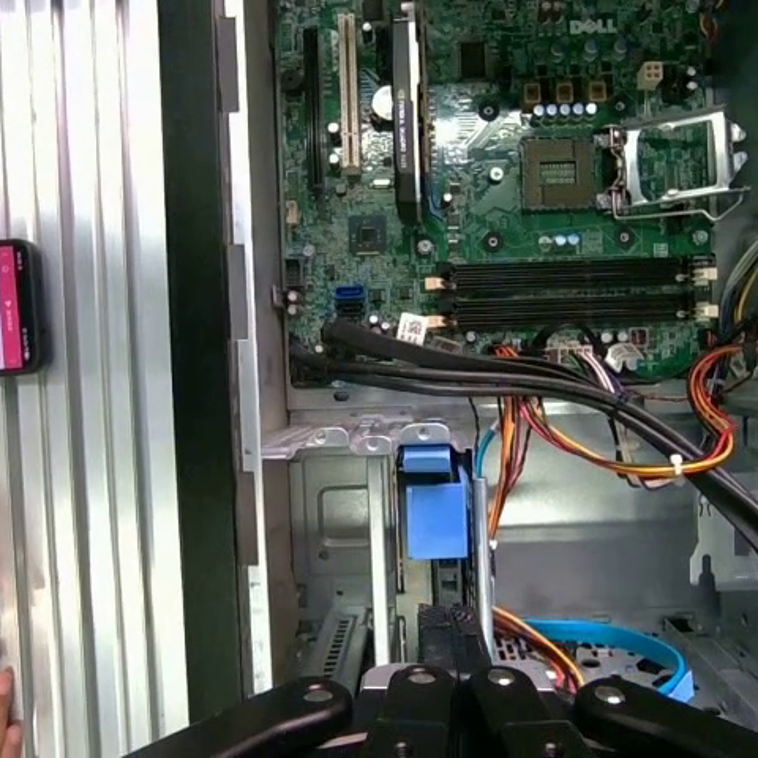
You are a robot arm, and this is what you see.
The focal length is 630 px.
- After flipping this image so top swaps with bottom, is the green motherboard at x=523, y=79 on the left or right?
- right
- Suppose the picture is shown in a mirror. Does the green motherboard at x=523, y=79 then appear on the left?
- yes
